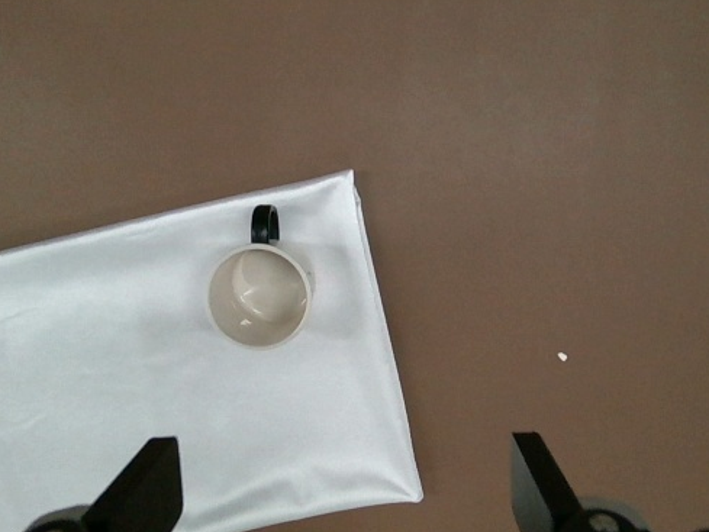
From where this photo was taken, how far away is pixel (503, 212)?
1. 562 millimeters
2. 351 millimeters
1
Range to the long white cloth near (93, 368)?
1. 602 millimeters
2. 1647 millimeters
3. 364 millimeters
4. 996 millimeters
1
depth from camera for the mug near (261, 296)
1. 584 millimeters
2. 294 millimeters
1
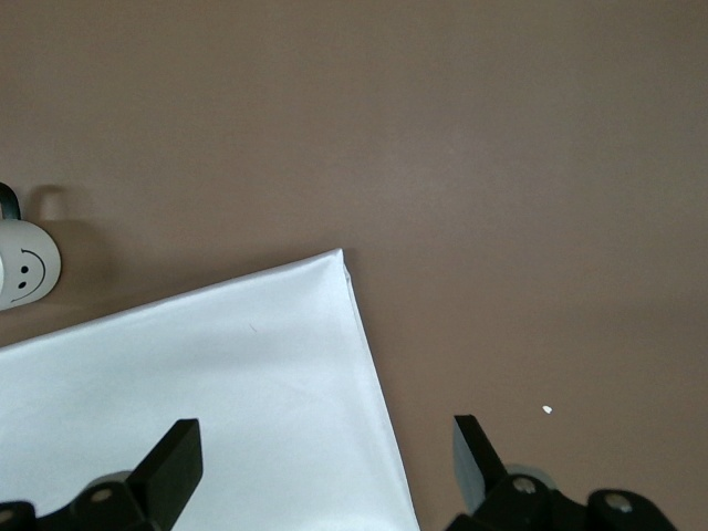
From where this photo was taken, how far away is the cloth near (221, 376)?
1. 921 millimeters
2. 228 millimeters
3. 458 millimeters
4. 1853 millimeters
3
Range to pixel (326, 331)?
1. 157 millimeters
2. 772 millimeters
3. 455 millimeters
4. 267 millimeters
3
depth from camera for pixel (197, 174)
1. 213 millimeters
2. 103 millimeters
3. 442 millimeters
3
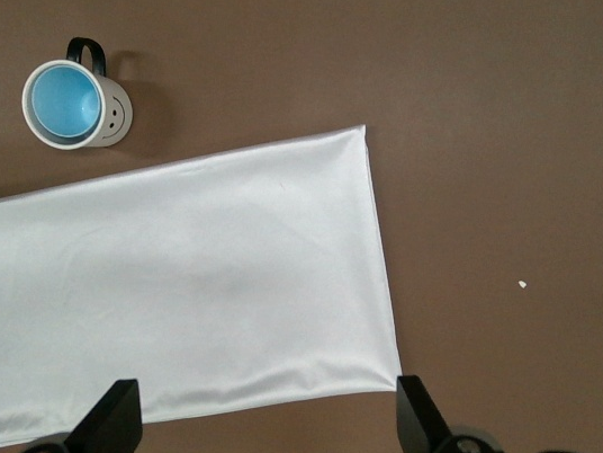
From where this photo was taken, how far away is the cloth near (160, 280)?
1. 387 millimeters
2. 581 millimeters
2
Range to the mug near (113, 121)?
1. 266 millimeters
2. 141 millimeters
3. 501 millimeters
3
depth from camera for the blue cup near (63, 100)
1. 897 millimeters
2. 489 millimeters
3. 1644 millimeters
2
